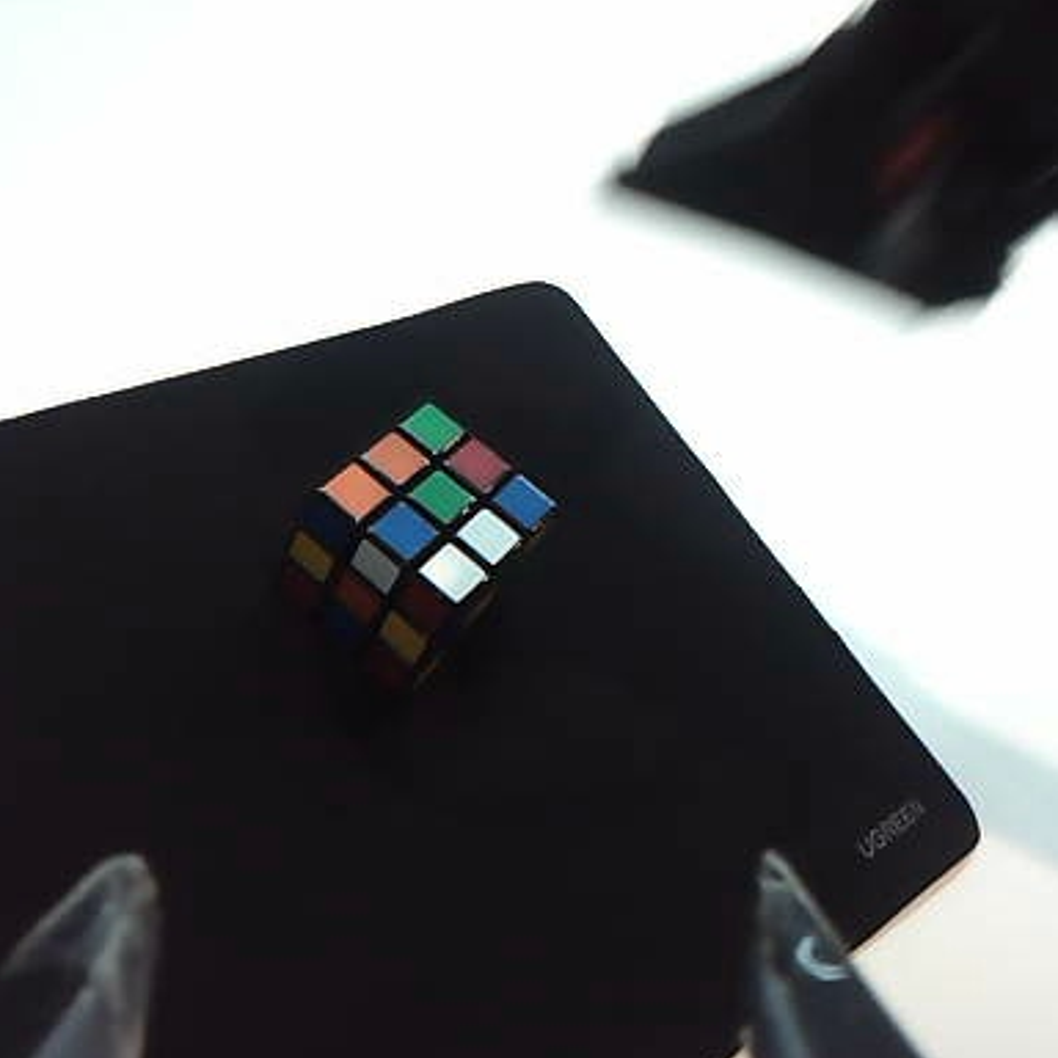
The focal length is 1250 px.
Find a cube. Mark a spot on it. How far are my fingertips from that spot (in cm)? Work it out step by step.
Where the fingertips would meet: pixel (446, 912), depth ≈ 9.5 cm
Cube: pixel (400, 544), depth ≈ 37.1 cm
Forward = object depth − fingertip depth = 37.1 − 9.5 = 27.6 cm
Right of the fingertips ≈ -4.1 cm
Down from the fingertips ≈ 0.2 cm
Distance = √(forward² + right² + down²) = √(27.6² + (-4.1)² + 0.2²) = 27.9 cm
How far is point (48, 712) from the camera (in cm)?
35.9
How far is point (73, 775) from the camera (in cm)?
35.2
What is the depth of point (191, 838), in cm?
35.3
